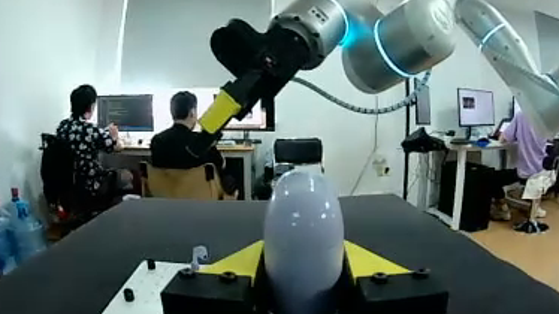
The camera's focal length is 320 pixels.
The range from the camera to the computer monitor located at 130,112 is 237.0 centimeters.
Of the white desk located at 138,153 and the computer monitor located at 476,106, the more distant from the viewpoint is the computer monitor.
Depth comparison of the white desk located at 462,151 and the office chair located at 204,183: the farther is the white desk.
